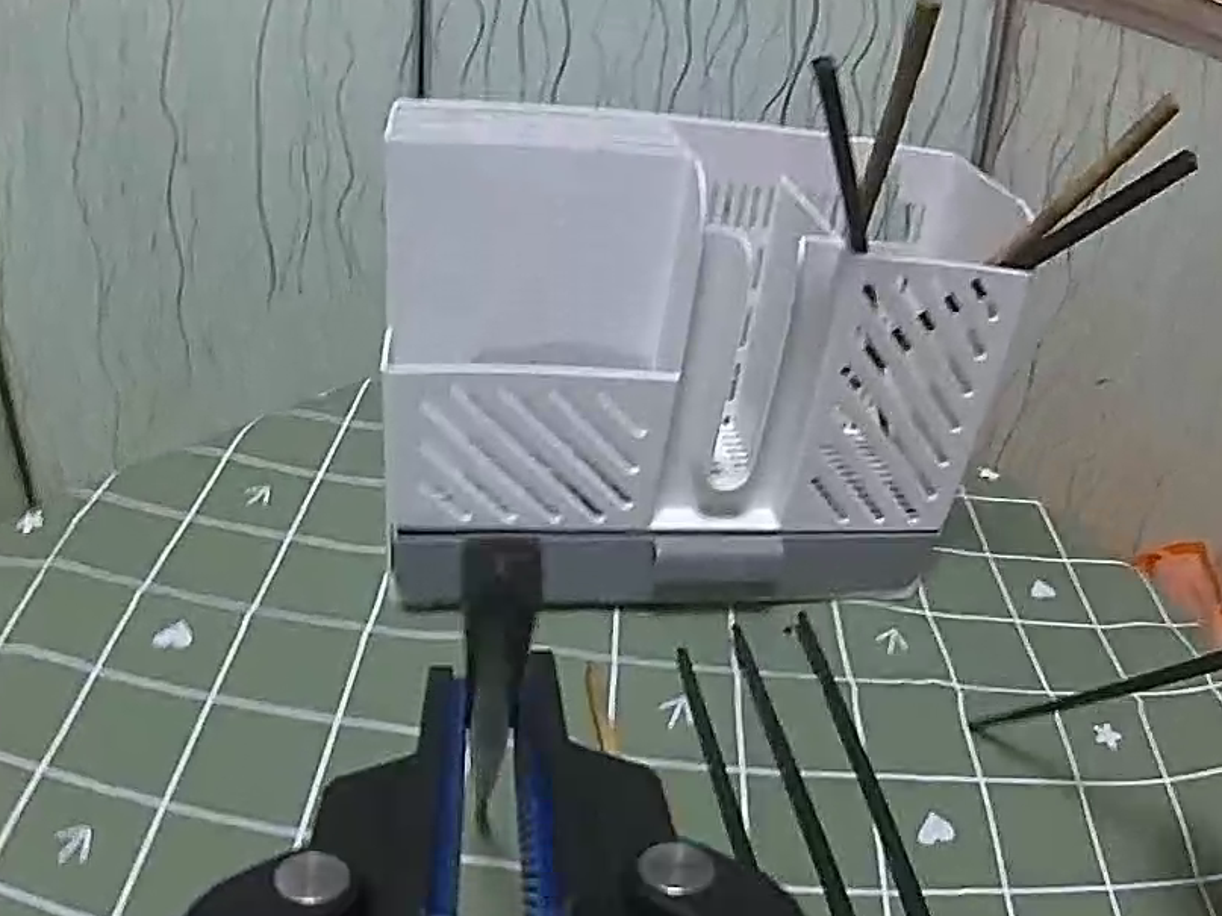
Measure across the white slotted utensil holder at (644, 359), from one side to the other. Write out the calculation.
Real span ≈ 19.2 cm
Edge pixels: (701, 598), (708, 120)
Span in the image = √((708 - 701)² + (598 - 120)²) = 478 px
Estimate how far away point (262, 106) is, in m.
0.704
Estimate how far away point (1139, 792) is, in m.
0.290
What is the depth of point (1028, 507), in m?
0.452
